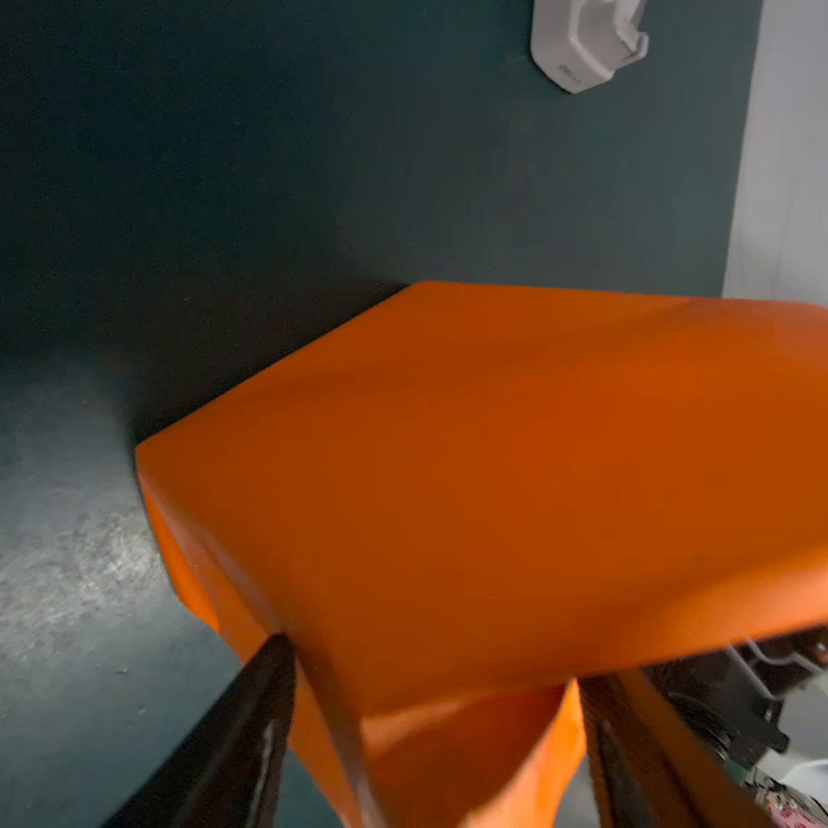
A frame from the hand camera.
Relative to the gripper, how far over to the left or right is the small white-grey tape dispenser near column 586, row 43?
right 7.5 centimetres
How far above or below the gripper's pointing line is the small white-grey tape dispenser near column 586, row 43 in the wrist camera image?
up 13.5 centimetres
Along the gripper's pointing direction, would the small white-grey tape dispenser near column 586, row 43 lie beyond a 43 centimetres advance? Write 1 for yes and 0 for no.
0
